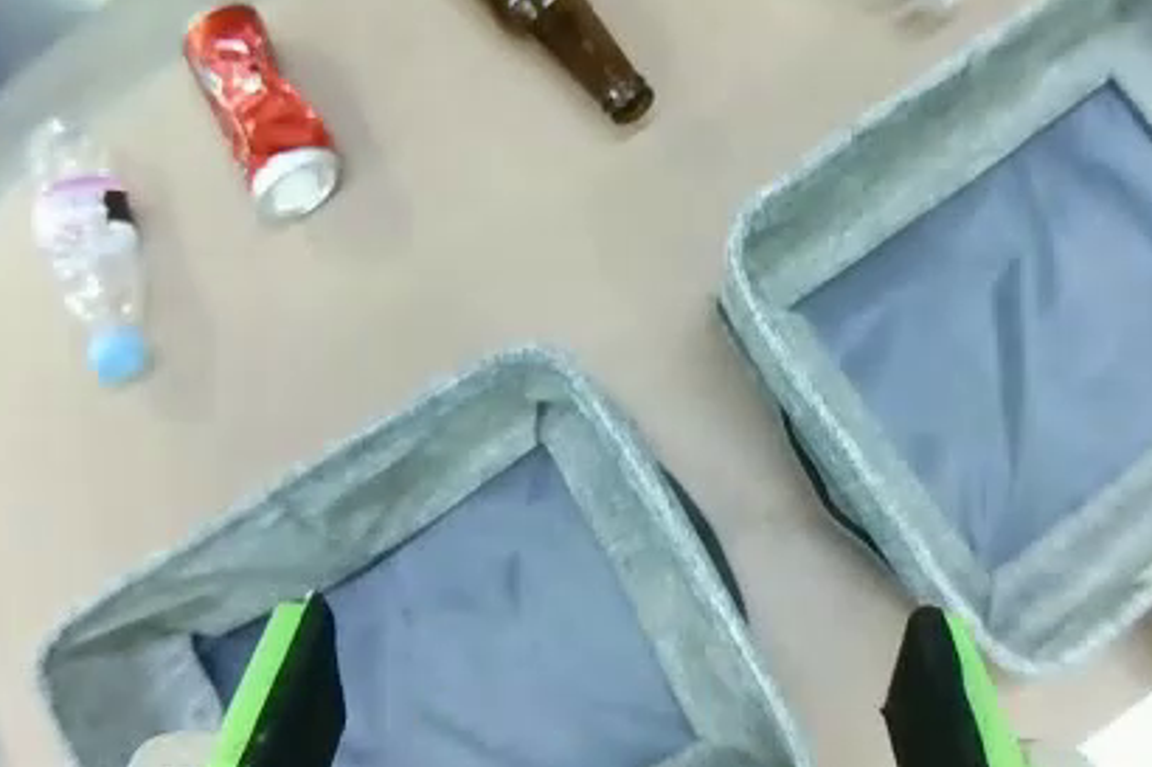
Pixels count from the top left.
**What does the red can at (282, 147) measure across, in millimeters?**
42 millimeters.

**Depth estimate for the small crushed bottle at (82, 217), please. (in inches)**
19.6 inches.

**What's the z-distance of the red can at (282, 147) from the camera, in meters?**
0.484 meters.

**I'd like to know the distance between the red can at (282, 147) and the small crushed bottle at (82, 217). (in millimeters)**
117 millimeters.

